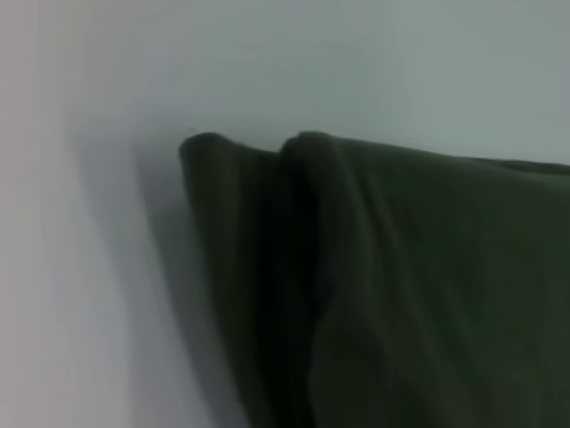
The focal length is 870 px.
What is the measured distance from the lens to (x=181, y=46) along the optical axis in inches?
9.61

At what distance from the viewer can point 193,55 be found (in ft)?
0.80

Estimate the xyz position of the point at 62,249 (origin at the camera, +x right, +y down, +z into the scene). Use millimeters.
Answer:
(-51, 8, 203)

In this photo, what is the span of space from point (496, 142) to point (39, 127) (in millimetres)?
158

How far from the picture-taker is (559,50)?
346mm

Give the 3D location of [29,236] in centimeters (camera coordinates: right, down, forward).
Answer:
(-5.7, 0.5, 19.9)

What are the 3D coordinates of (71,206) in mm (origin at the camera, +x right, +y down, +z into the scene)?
(-50, -2, 207)

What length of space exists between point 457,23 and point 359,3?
0.149 feet

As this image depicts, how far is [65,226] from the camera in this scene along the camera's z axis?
0.20 metres

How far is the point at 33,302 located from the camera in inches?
7.66

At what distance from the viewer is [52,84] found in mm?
217

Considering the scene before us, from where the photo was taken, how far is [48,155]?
0.684 ft

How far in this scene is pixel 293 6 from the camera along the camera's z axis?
27.4 centimetres

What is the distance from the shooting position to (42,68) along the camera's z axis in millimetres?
216
